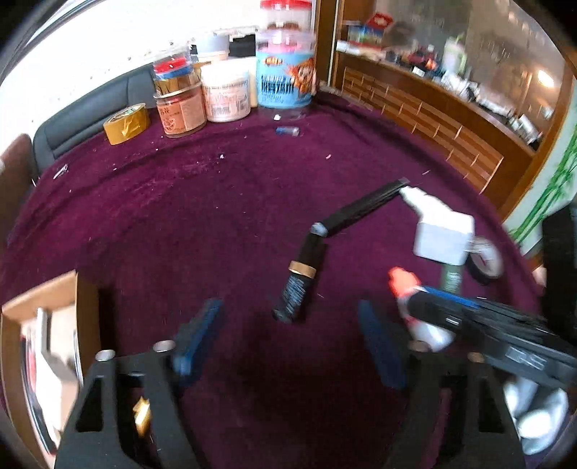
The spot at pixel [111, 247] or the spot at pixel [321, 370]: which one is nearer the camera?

The spot at pixel [321, 370], by the look of it.

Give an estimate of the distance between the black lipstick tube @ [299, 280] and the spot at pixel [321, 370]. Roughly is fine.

Approximately 7 cm.

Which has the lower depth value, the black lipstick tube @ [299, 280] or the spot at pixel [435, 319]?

Should be the spot at pixel [435, 319].

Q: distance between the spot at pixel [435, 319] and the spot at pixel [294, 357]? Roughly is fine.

Somewhere around 10 cm.

